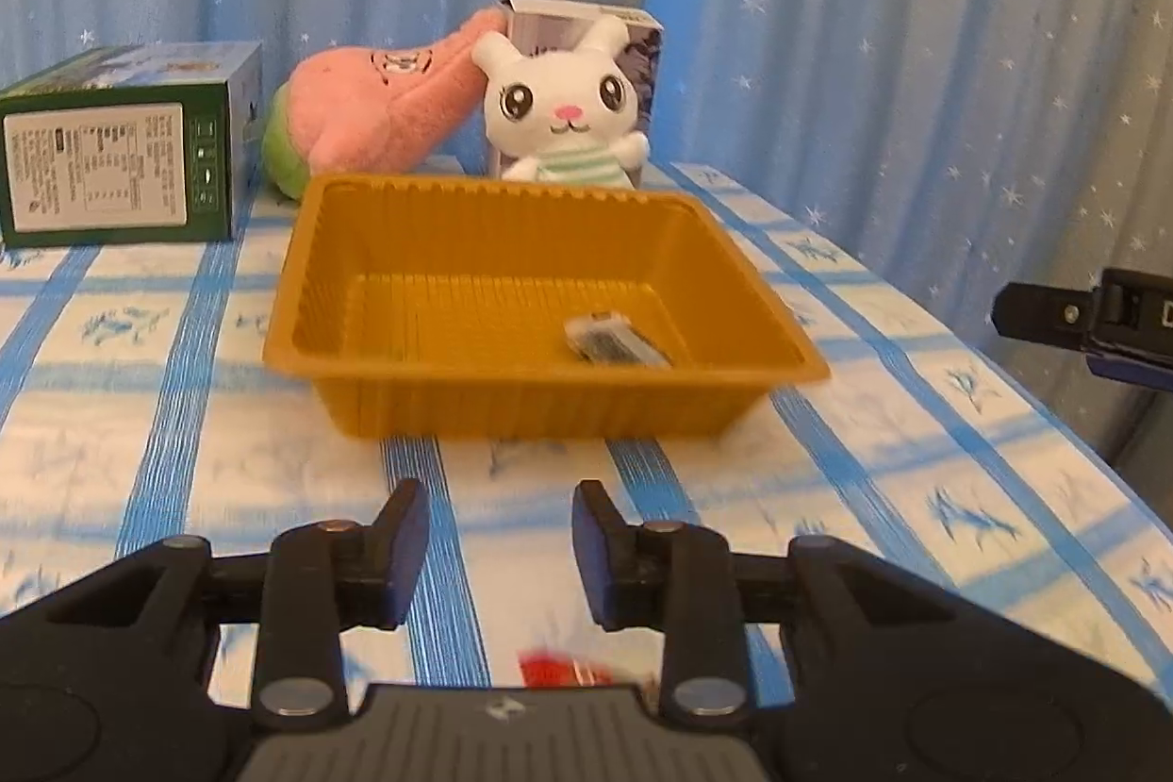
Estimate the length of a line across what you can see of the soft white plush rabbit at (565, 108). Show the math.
Actual size ≈ 12.1 cm
Edges: (485, 122), (635, 96)
Size in the image = √((635 - 485)² + (122 - 96)²) = 152 px
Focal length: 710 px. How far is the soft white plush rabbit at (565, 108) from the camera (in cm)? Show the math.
Depth = focal length × actual size / size in the image = 710 × 12.1 / 152 = 56.5 cm
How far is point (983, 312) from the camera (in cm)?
96.8
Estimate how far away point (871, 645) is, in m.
0.06
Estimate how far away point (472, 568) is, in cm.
28.3
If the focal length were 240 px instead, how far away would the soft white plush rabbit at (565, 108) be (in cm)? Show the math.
Depth = focal length × actual size / size in the image = 240 × 12.1 / 152 = 19.1 cm
